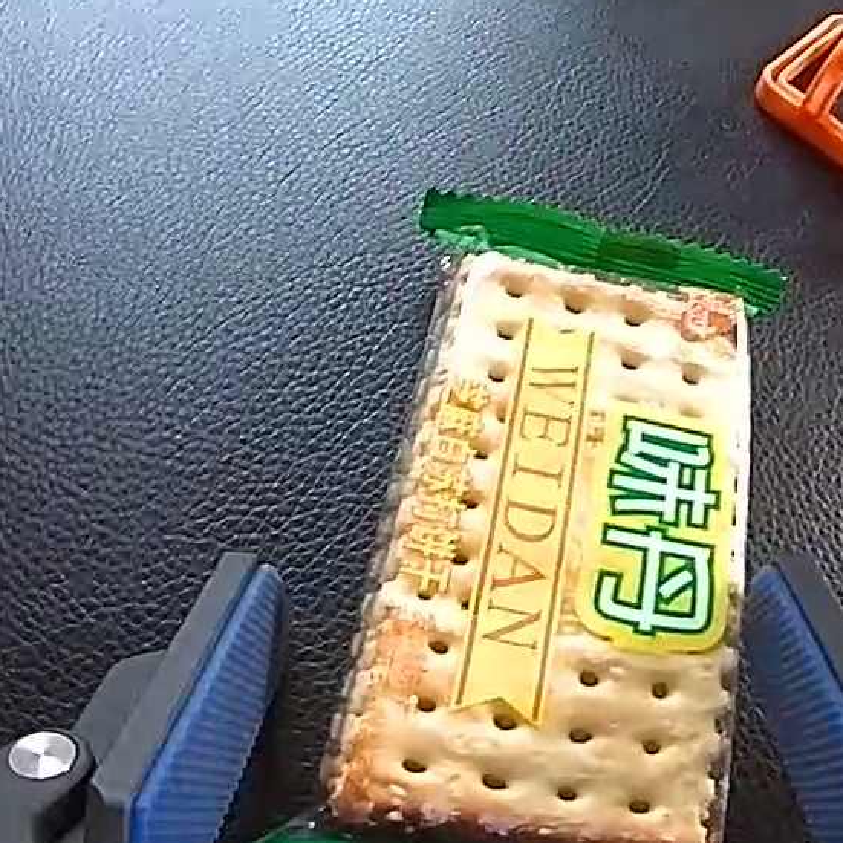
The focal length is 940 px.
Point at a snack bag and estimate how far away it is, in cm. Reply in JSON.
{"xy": [530, 745], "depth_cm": 10.5}
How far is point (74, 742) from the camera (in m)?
0.077
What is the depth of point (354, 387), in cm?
15.2
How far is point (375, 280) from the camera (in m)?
0.164
